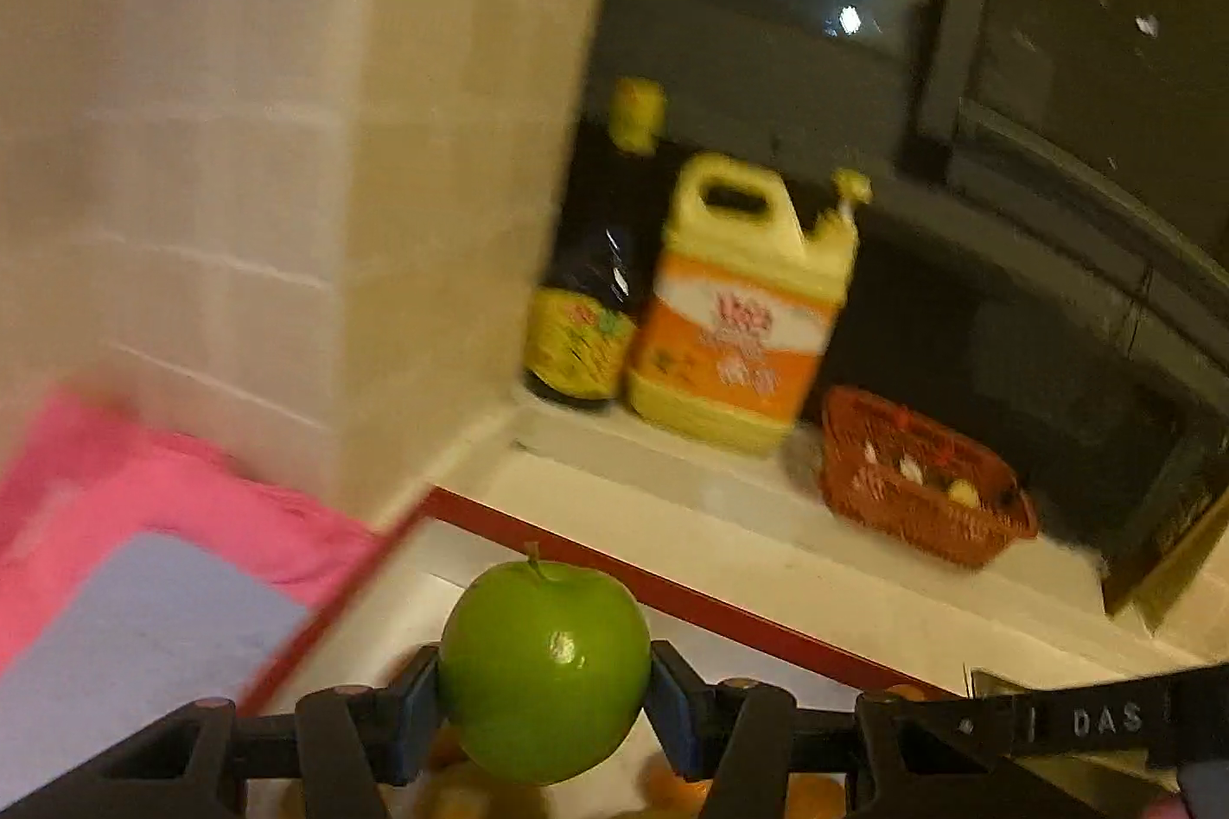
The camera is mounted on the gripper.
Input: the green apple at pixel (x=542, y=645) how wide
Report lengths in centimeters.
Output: 4.3 centimeters.
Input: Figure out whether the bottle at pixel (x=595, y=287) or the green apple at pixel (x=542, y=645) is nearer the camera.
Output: The green apple.
